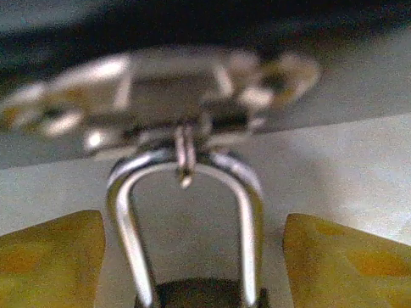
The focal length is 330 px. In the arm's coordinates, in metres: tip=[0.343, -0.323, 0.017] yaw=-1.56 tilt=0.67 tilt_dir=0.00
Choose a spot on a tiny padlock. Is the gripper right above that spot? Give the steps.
Tiny padlock: pixel (199, 293)
Where the gripper would land: (194, 227)
Offset right in the image ≈ 0.001 m
Offset up in the image ≈ -0.016 m
Image right, in the arm's axes = (cos(yaw), sin(yaw)) = (cos(-1.56), sin(-1.56)) = (0.011, -1.000)
Image up, in the arm's axes = (-sin(yaw), cos(yaw)) = (1.000, 0.011)
Move = offset right × image right + offset up × image up = 0.001 × (0.011, -1.000) + (-0.016) × (1.000, 0.011) = (-0.016, -0.001) m
New position = tip + move = (0.343, -0.323) + (-0.016, -0.001) = (0.327, -0.324) m
Distance to move = √((-0.016)² + (-0.001)²) = 0.016 m
Lined up (within 0.02 m)? 0.016 < 0.02, so yes
